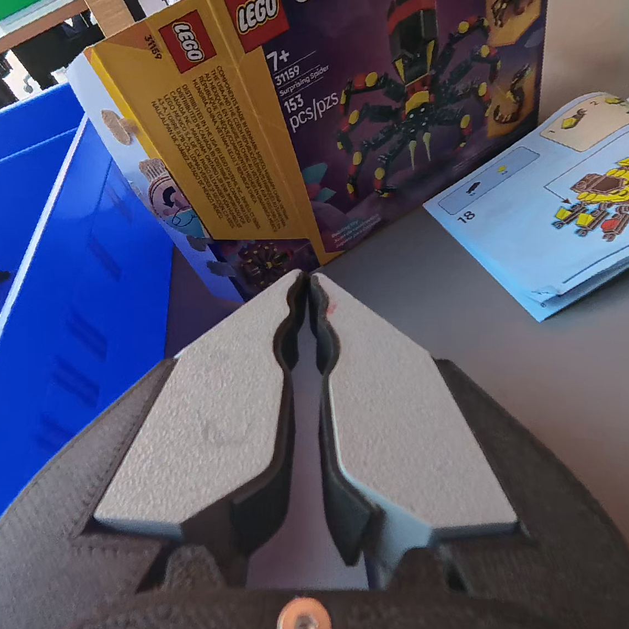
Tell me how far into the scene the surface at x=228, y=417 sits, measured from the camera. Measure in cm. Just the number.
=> 8.1
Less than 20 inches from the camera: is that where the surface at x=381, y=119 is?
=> Yes
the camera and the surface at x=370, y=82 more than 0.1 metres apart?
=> Yes
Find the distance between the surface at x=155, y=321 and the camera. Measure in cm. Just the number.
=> 24.8
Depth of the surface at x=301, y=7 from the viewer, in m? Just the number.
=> 0.168
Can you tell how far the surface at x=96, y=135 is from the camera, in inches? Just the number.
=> 8.9
